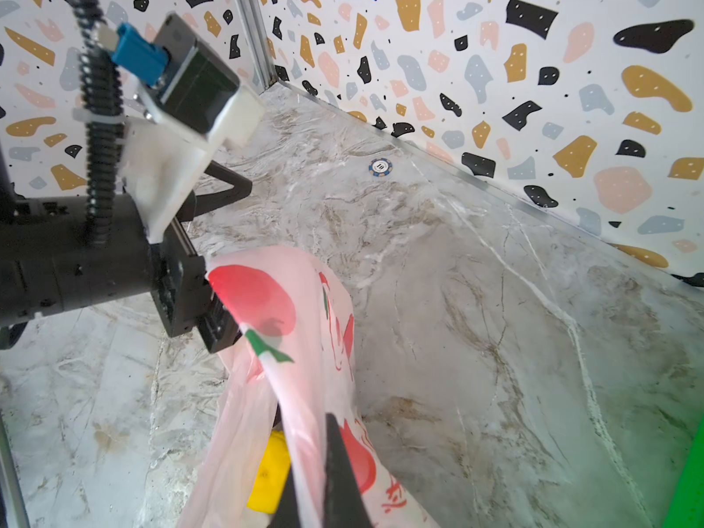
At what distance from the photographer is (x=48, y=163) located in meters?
0.47

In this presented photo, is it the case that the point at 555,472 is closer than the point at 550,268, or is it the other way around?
the point at 555,472

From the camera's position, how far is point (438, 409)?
344mm

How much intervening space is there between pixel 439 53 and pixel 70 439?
688mm

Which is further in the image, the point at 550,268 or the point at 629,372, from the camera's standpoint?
the point at 550,268

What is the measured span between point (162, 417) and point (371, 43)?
0.60 m

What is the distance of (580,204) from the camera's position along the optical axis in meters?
0.45

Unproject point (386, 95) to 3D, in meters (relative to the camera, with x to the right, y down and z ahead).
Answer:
(0.058, -0.284, 0.538)

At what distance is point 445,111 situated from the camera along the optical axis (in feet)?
1.59

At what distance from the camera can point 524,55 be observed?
14.70 inches

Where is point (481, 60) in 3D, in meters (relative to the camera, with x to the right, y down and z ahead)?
(0.166, -0.249, 0.404)

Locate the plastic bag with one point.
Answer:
[316, 320]

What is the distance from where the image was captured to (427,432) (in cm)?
33.4

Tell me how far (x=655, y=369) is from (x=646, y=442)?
7.6cm

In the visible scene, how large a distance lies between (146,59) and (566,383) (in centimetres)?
44.6

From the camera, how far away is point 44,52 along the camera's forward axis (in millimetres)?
403

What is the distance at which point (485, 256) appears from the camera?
1.419ft

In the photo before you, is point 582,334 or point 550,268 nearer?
point 582,334
